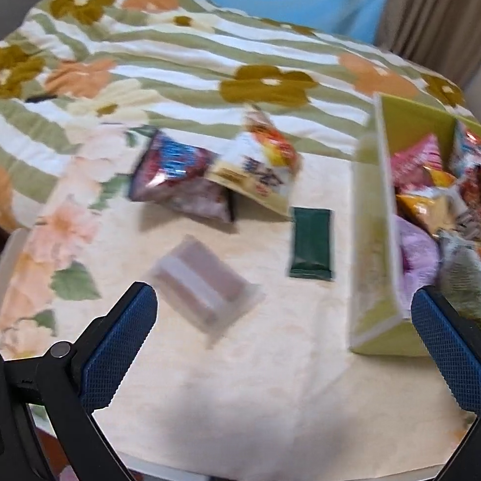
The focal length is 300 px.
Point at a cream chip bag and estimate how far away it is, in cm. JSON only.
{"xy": [259, 167], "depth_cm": 34.0}
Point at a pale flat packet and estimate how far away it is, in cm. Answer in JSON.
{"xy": [207, 288], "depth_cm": 27.8}
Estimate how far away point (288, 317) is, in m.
0.31
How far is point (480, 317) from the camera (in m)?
0.21
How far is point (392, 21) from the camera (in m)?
1.17
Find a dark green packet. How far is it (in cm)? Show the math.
Pixel: (312, 242)
Endpoints: (292, 242), (332, 245)
Apparent size = sqrt((332 - 292)^2 + (245 - 242)^2) = 40 px
Physical size ≈ 5.1 cm
Distance from the camera = focal length * physical size / apparent size = 300 * 5.1 / 40 = 38.2 cm
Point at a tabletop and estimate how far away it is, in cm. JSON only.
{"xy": [247, 372], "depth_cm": 26.7}
